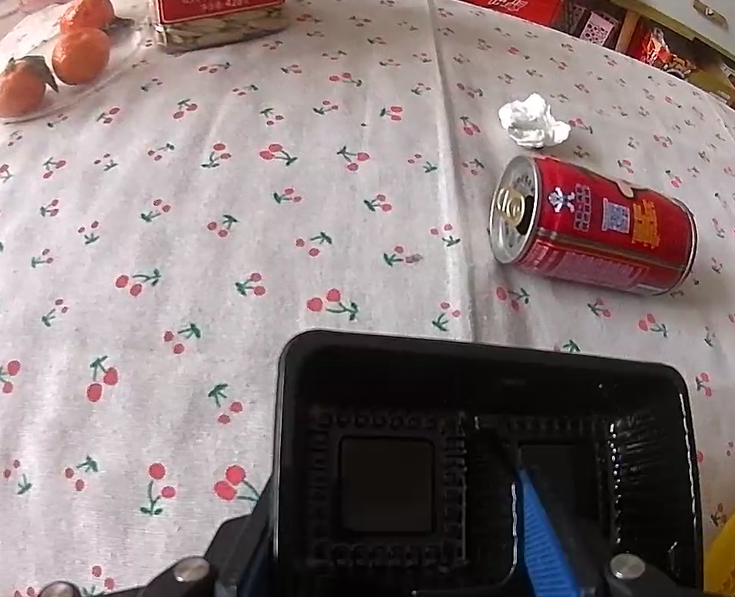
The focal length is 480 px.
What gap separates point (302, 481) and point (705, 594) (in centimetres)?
8.7

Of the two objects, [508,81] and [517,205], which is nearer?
[517,205]

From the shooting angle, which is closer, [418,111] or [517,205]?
[517,205]

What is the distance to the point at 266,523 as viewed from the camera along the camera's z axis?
0.088 m

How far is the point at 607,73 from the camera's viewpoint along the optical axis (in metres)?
0.336

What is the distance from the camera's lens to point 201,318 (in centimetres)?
17.1

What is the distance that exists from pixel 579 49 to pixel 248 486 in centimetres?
41.3

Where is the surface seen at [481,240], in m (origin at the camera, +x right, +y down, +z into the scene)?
(0.051, -0.027, 0.210)

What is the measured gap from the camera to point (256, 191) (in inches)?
8.12

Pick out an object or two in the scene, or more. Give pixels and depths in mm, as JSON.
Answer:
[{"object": "black tray", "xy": [489, 398], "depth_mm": 117}, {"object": "cloth", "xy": [117, 259], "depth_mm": 179}]

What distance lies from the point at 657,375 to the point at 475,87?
228mm

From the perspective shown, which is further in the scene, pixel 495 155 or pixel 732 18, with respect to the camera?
pixel 732 18

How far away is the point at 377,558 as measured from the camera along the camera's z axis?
9.7 cm

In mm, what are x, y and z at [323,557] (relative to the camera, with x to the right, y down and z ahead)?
(-11, 57, 95)

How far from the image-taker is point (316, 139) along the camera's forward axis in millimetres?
228

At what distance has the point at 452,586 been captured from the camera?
9.6 cm

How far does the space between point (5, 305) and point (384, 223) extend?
171 millimetres

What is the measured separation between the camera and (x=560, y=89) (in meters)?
0.303
